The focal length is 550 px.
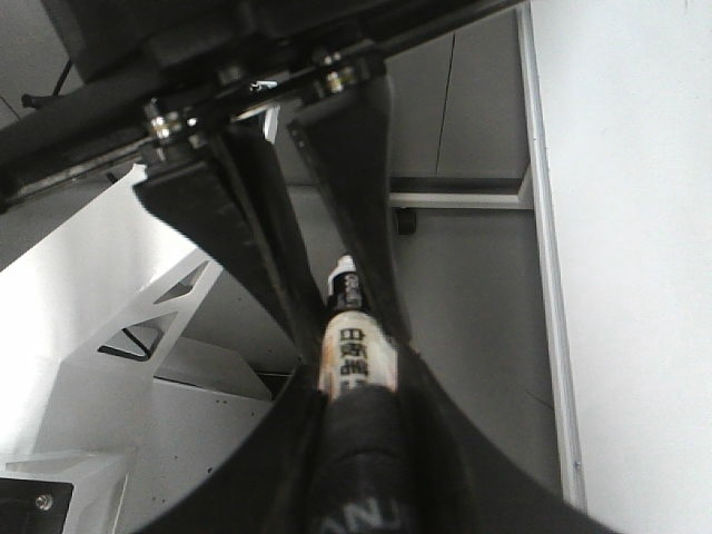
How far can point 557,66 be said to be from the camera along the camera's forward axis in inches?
20.16

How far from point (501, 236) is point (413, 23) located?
45.12 inches

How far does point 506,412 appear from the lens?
105.6 centimetres

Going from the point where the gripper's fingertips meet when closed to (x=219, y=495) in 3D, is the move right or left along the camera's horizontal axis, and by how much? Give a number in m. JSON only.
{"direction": "left", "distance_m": 0.019}

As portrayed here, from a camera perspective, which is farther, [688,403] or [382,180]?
[688,403]

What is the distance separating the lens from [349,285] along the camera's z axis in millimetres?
161

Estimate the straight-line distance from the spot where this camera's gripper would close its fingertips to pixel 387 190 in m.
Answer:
0.053

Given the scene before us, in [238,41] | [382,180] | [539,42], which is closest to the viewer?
[238,41]

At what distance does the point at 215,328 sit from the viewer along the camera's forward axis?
3.903ft

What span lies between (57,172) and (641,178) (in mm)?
385

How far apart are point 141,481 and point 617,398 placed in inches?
16.48

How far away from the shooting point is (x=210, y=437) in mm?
637

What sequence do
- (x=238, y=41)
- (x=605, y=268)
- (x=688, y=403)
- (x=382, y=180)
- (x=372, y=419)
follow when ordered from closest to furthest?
(x=372, y=419) < (x=238, y=41) < (x=382, y=180) < (x=688, y=403) < (x=605, y=268)

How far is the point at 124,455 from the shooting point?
49.0cm

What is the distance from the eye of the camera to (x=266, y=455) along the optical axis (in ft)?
0.257

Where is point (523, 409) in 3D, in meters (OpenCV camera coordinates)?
(0.327, 0.298, 1.056)

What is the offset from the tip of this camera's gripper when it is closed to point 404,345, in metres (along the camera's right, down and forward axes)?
(0.009, -0.012, 0.006)

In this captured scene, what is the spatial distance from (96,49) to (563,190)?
0.425 metres

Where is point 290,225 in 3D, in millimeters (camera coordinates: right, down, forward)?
(-17, -8, 152)

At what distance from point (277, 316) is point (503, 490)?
9.4 cm

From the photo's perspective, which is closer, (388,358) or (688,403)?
(388,358)

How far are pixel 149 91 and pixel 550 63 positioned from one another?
490 mm

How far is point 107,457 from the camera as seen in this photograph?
0.467m

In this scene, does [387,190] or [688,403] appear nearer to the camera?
[387,190]

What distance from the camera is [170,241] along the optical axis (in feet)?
1.366

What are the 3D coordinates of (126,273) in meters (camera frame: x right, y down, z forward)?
(-0.175, 0.015, 0.427)

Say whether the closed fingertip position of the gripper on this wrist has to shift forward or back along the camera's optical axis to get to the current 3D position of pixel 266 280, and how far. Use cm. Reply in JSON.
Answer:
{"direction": "forward", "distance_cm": 3.0}
